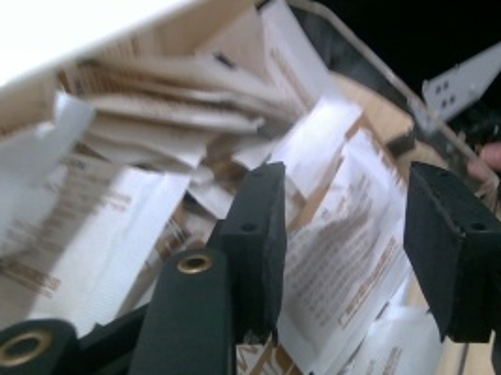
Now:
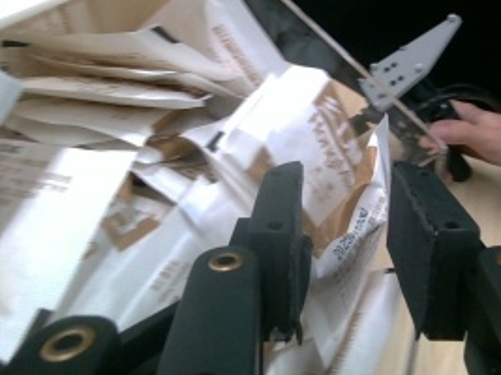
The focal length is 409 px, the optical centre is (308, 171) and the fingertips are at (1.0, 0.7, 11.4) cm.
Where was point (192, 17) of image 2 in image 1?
[250, 41]
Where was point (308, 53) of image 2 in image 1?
[360, 75]
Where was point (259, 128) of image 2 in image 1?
[304, 151]
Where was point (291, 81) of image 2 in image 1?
[337, 105]
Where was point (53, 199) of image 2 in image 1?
[112, 217]
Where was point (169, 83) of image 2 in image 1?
[225, 104]
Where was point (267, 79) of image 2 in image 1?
[319, 102]
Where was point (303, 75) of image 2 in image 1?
[348, 100]
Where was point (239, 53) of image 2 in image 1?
[292, 76]
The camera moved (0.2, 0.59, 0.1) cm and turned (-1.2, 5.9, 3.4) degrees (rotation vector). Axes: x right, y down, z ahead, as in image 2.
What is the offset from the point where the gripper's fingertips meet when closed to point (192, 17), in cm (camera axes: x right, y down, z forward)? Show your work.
In image 1: (250, 41)
Lens distortion: small
With the camera's turn undone = (250, 41) rotated by (1.2, -5.9, -3.4) degrees = (198, 34)
Disparity in y = 34 - 17 = 17 px
Pixels from centre = 34 - 171 = -137 px
Depth = (focal length * move down - pixels from centre * move ahead) / disparity = (409 * 0.59 - (-137) * 0.1) / 17 = (241.31 - (-13.7)) / 17 = 255.01 / 17 = 15.0 cm
Right of the camera = (x - centre x) * depth / focal length = (192 - 308) * 15.0 / 409 = -4.3 cm
Down from the camera = (y - centre y) * depth / focal length = (17 - 171) * 15.0 / 409 = -5.6 cm
From the fingertips = (right, down, depth) - fingertips = (-4.3, -5.6, 15.0) - (1.0, 0.7, 11.4) = (-5.3, -6.3, 3.6) cm
Between the fingers? no
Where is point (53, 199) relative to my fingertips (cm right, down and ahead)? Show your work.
In image 1: (112, 217)
Lens distortion: small
With the camera's turn undone = (112, 217) rotated by (1.2, -5.9, -3.4) degrees = (61, 224)
Disparity in y = 224 - 199 = 25 px
Pixels from centre = 224 - 171 = 53 px
Depth = (focal length * move down - pixels from centre * move ahead) / disparity = (409 * 0.59 - 53 * 0.1) / 25 = (241.31 - 5.3) / 25 = 236.01 / 25 = 9.4 cm
Right of the camera = (x - centre x) * depth / focal length = (53 - 308) * 9.4 / 409 = -5.9 cm
Down from the camera = (y - centre y) * depth / focal length = (199 - 171) * 9.4 / 409 = 0.6 cm
From the fingertips = (right, down, depth) - fingertips = (-5.9, 0.6, 9.4) - (1.0, 0.7, 11.4) = (-6.9, -0.1, -2.0) cm
Between the fingers? no
